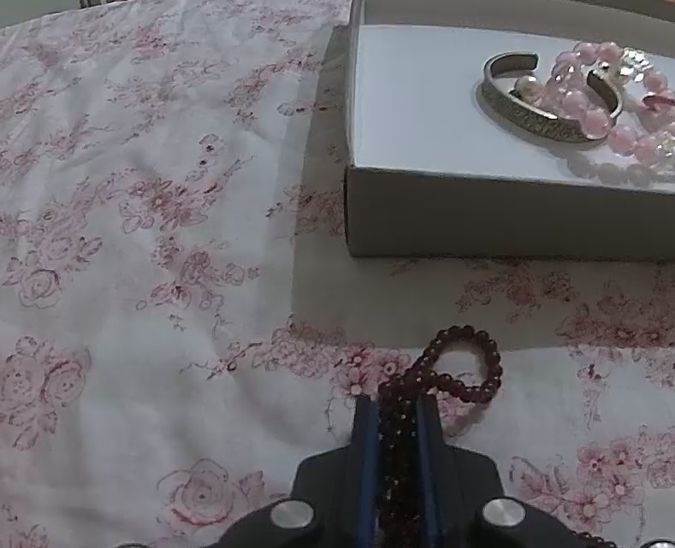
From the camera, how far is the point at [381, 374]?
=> 139 millimetres
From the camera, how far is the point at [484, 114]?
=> 217 millimetres
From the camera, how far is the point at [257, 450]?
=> 126 millimetres
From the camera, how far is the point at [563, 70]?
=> 222 millimetres
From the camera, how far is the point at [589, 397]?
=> 130 millimetres
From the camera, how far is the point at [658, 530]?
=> 103 millimetres
